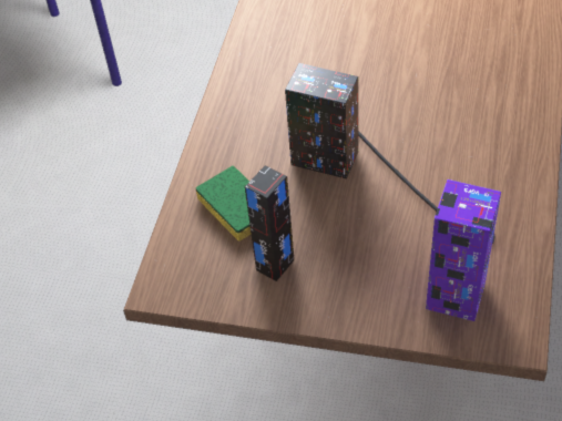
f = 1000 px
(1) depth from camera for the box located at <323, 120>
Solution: 4.9 ft
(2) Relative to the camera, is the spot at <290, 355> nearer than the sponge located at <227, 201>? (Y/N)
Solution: N
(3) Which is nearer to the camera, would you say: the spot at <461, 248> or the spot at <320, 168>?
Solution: The spot at <461, 248>
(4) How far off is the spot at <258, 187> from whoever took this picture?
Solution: 4.4 ft
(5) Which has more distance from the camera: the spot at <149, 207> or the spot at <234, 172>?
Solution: The spot at <149, 207>
